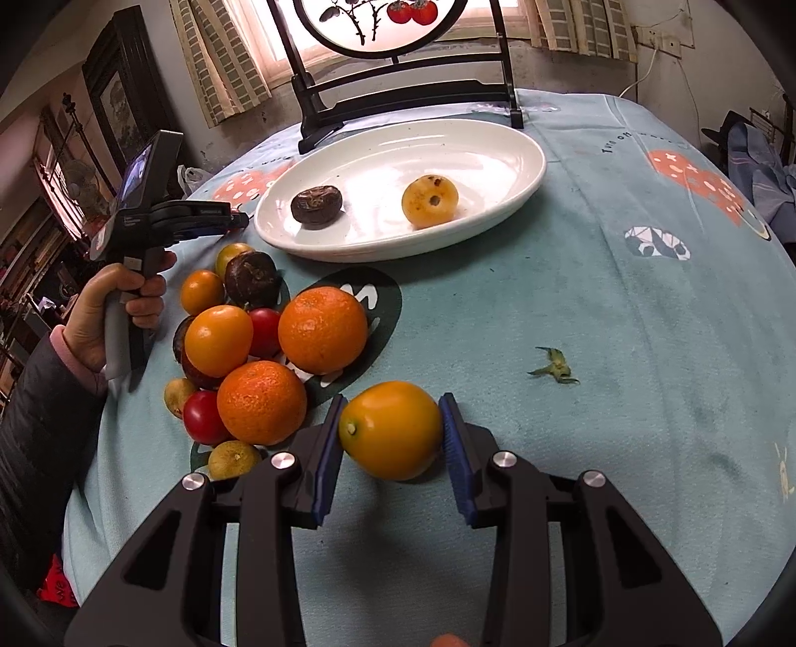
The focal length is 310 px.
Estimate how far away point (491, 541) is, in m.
0.09
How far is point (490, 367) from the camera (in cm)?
13.6
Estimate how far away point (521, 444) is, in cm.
10.9
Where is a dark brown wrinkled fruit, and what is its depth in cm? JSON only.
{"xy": [316, 203], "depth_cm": 22.7}
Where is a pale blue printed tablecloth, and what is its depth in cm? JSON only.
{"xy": [622, 318], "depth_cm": 12.7}
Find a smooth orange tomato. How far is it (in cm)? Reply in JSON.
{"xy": [217, 340], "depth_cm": 13.0}
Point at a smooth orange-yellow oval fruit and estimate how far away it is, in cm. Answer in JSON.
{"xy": [392, 429], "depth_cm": 9.4}
